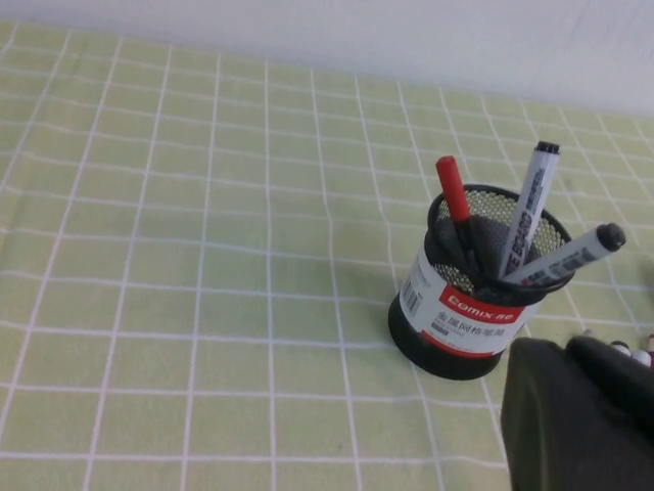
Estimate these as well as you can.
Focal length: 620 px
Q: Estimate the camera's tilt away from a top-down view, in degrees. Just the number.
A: 47
